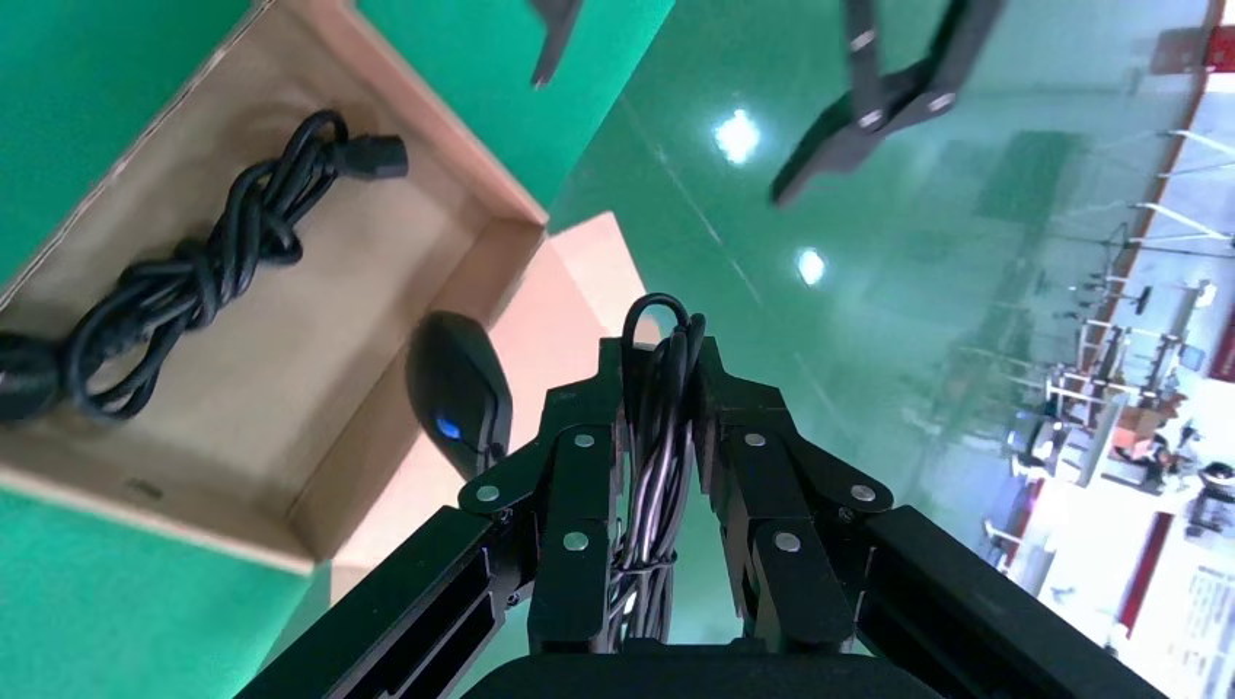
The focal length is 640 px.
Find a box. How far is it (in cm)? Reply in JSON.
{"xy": [255, 462], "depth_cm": 35.2}
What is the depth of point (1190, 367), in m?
4.566
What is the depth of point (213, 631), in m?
0.358
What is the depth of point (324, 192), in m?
0.339
